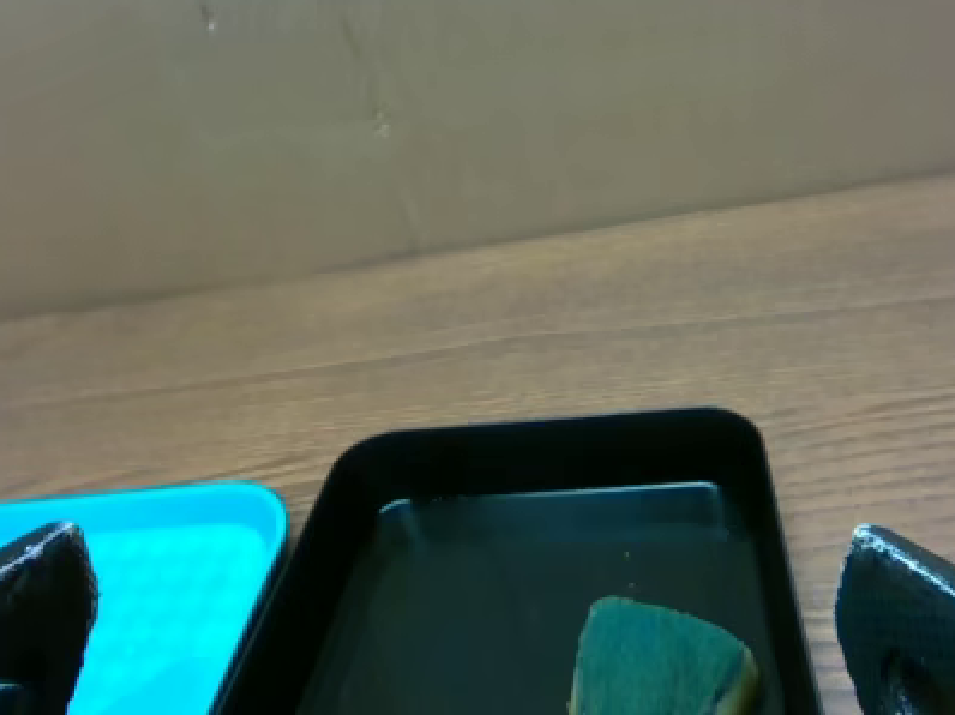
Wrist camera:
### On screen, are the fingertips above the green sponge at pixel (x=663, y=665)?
Yes

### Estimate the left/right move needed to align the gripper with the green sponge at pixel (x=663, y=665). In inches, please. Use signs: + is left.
-2.5

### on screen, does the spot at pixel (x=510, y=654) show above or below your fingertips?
Below

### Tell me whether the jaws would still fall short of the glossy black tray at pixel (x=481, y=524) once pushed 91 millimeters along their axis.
Yes

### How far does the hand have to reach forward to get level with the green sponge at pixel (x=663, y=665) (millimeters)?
100

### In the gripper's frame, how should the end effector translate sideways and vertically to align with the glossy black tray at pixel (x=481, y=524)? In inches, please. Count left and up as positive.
[-0.3, -7.0]

